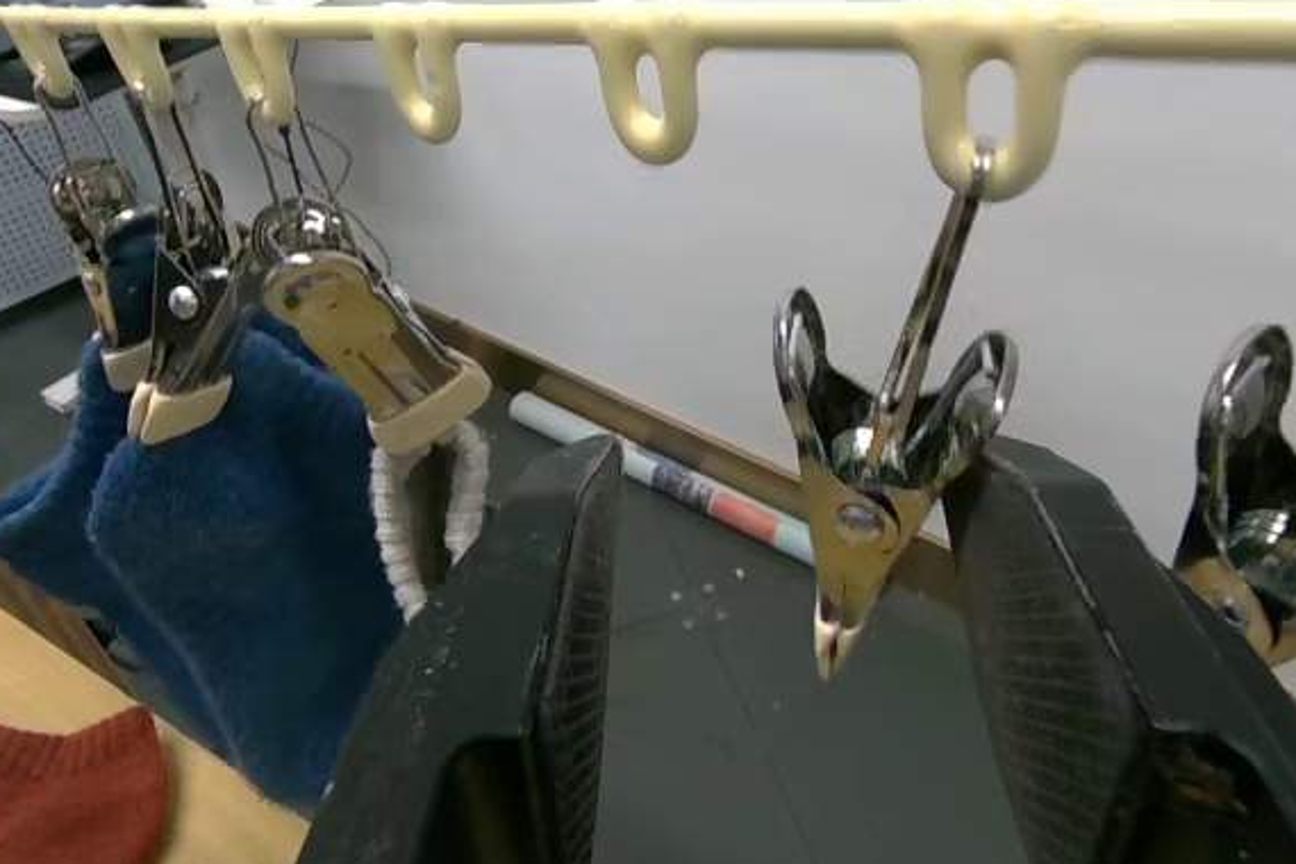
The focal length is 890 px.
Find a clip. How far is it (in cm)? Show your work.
Position in the image: (878, 455)
Edge pixels: (791, 425), (1010, 396)
Apparent size = √((1010 − 791)² + (425 − 396)²) = 221 px
Physical size ≈ 2.3 cm
Depth = focal length × physical size ÷ apparent size = 890 × 2.3 ÷ 221 = 9.3 cm
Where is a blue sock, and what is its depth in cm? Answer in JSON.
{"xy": [233, 524], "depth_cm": 18.8}
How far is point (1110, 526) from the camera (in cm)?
7.5
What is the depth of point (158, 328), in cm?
18.2
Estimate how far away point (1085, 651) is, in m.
0.067
